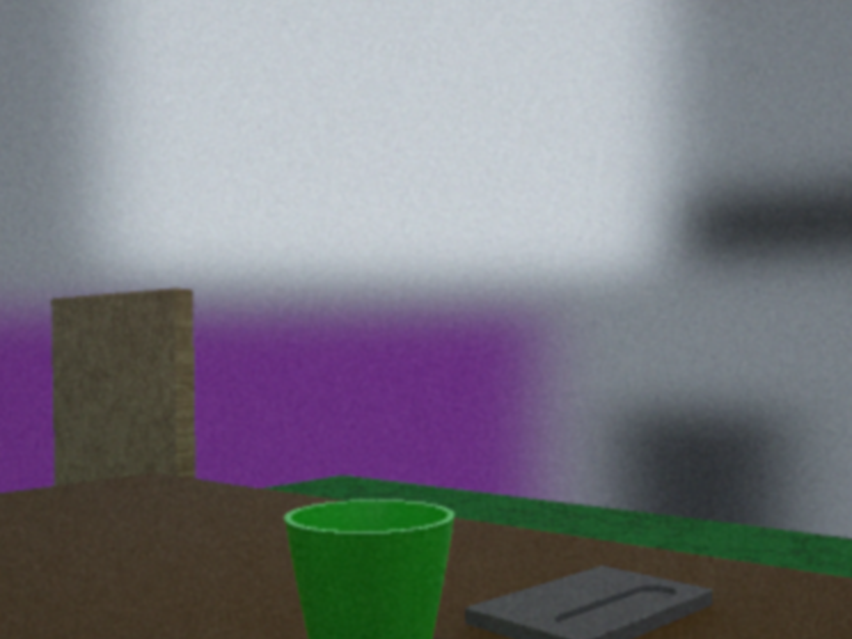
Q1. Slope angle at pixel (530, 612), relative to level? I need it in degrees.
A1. 1°

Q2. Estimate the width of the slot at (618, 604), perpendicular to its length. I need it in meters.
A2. 0.025 metres

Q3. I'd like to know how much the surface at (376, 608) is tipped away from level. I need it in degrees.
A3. 79°

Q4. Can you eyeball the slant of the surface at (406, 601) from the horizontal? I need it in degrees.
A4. 79°

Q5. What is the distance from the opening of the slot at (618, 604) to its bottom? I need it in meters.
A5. 0.004 metres

